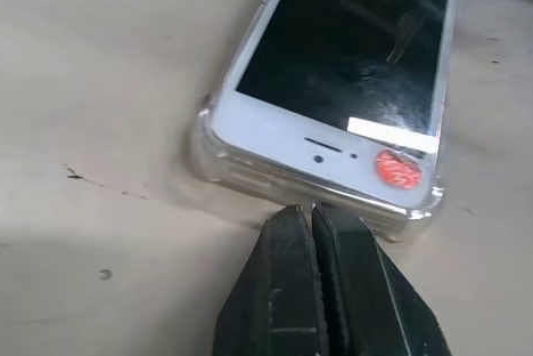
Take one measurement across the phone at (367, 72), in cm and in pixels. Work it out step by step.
Real size: about 6.0 cm
Endpoints: (254, 20), (443, 107)
Apparent size = sqrt((443 - 254)^2 + (107 - 20)^2) = 208 px
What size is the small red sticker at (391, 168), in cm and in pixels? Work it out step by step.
Real size: about 1.1 cm
Endpoints: (377, 162), (419, 180)
Apparent size = sqrt((419 - 377)^2 + (180 - 162)^2) = 46 px
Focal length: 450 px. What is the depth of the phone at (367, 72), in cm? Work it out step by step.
Distance from the camera = focal length * real size / apparent size = 450 * 6.0 / 208 = 13.0 cm
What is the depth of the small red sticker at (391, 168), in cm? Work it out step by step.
Distance from the camera = focal length * real size / apparent size = 450 * 1.1 / 46 = 10.8 cm
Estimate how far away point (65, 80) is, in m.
0.115
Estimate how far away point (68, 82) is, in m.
0.114
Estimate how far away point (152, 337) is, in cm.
8.4
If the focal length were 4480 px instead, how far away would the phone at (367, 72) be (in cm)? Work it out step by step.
Distance from the camera = focal length * real size / apparent size = 4480 * 6.0 / 208 = 129.2 cm
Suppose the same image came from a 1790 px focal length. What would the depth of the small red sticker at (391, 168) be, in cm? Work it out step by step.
Distance from the camera = focal length * real size / apparent size = 1790 * 1.1 / 46 = 42.8 cm
